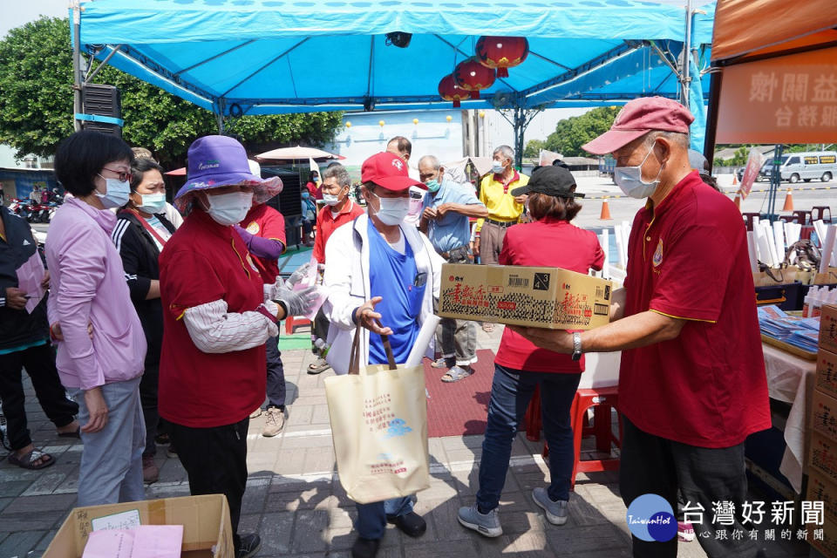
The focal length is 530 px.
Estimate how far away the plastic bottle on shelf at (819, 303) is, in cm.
333.6
